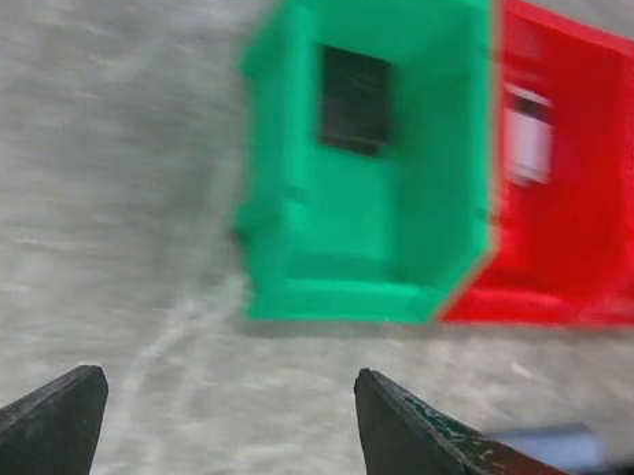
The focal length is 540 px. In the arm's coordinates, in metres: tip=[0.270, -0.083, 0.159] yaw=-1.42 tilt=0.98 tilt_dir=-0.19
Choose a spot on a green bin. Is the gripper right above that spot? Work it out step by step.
Green bin: at (389, 256)
Going straight down, the gripper lands at: (129, 356)
Error right in the picture ≈ 0.165 m
Error up in the picture ≈ 0.061 m
Picture right, in the arm's axes = (cos(yaw), sin(yaw)) = (cos(-1.42), sin(-1.42)) = (0.150, -0.989)
Picture up, in the arm's axes = (-sin(yaw), cos(yaw)) = (0.989, 0.150)
Move = error right × picture right + error up × picture up = 0.165 × (0.150, -0.989) + 0.061 × (0.989, 0.150) = (0.085, -0.154) m
Goal = tip + move = (0.270, -0.083) + (0.085, -0.154) = (0.355, -0.237) m
Distance to move = √(0.085² + (-0.154)²) = 0.176 m
Lined up (within 0.02 m)? 0.176 ≥ 0.02, so no
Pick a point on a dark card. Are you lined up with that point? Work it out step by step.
Dark card: at (354, 98)
Going straight down, the gripper lands at: (129, 356)
Error right in the picture ≈ 0.135 m
Error up in the picture ≈ 0.157 m
Picture right, in the arm's axes = (cos(yaw), sin(yaw)) = (cos(-1.42), sin(-1.42)) = (0.150, -0.989)
Picture up, in the arm's axes = (-sin(yaw), cos(yaw)) = (0.989, 0.150)
Move = error right × picture right + error up × picture up = 0.135 × (0.150, -0.989) + 0.157 × (0.989, 0.150) = (0.176, -0.110) m
Goal = tip + move = (0.270, -0.083) + (0.176, -0.110) = (0.446, -0.193) m
Distance to move = √(0.176² + (-0.110)²) = 0.208 m
Lined up (within 0.02 m)? 0.208 ≥ 0.02, so no
